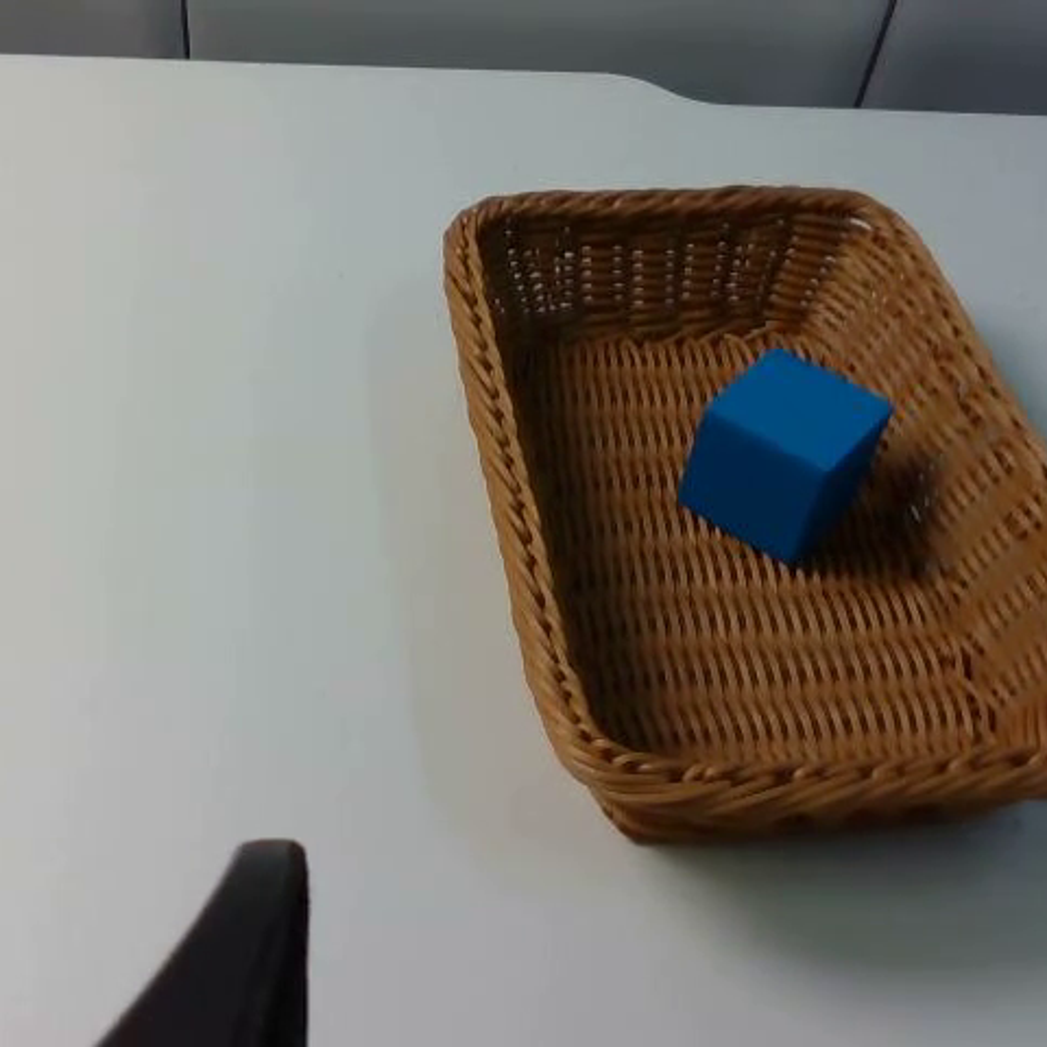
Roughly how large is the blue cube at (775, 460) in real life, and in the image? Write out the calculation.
Actual span ≈ 7.0 cm
Opposite edges: (737, 538), (821, 370)
Span in pixels = sqrt((821 - 737)^2 + (538 - 370)^2) = 188 px
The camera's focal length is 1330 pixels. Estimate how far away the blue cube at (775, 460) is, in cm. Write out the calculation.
Depth = focal length * actual span / span in pixels = 1330 * 7.0 / 188 = 49.5 cm
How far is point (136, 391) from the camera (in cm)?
58.1
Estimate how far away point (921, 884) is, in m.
0.440
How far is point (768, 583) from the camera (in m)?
0.510
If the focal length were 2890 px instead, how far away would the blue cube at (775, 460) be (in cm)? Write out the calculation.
Depth = focal length * actual span / span in pixels = 2890 * 7.0 / 188 = 107.6 cm
